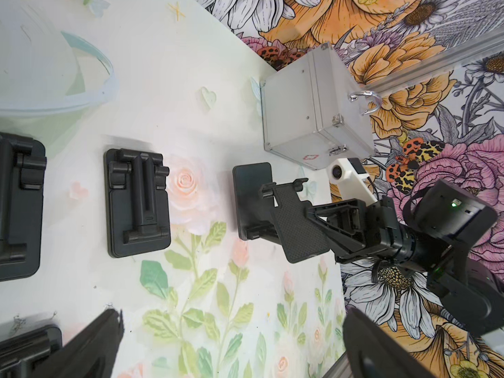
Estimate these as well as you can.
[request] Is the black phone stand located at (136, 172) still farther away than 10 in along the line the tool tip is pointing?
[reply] No
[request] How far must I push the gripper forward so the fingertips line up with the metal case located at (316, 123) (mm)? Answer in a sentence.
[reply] Depth-wise, along the approach, the metal case located at (316, 123) lies in front of the fingers by 375 mm.
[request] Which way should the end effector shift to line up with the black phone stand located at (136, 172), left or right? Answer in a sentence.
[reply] Relative to the end effector, the black phone stand located at (136, 172) falls on the left.
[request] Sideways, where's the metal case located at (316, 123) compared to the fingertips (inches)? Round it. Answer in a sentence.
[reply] The lateral move that lines the hand up with the metal case located at (316, 123) is 6 in to the right.
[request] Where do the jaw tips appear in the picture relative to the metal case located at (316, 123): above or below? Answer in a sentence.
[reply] In the picture, the jaw tips are below the metal case located at (316, 123).
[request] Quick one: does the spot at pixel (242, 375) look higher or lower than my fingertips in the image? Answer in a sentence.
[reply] In the image, the spot at pixel (242, 375) appears lower than the fingertips.
